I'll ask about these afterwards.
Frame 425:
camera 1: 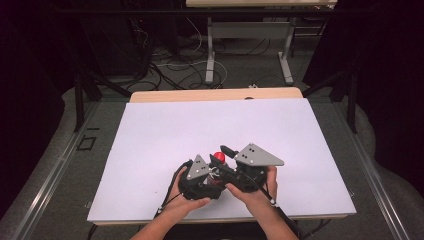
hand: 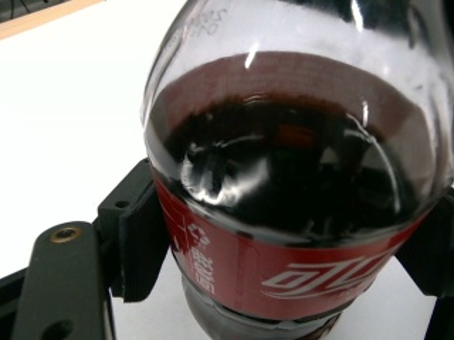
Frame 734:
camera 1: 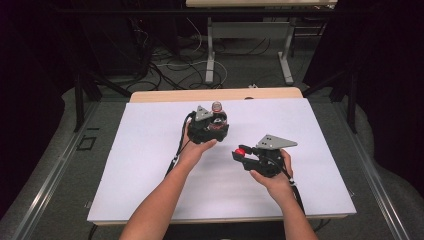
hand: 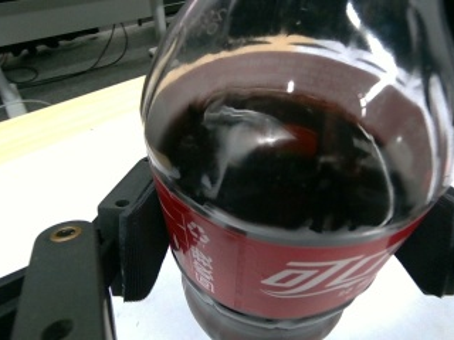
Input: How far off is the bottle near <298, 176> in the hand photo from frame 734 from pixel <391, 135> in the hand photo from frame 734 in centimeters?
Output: About 2.0 cm
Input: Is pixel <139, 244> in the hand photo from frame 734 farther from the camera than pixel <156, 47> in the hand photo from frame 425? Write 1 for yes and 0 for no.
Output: 0
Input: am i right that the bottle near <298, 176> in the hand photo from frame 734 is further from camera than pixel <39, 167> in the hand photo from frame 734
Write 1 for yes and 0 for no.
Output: 0
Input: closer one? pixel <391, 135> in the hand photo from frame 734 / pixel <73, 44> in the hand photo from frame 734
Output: Pixel <391, 135> in the hand photo from frame 734
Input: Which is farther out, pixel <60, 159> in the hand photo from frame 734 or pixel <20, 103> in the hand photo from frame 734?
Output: Pixel <20, 103> in the hand photo from frame 734
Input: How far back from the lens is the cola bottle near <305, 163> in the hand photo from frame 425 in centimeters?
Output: About 5.9 cm
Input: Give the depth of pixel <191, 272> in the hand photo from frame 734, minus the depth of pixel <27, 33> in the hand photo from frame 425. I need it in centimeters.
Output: -31.0 cm
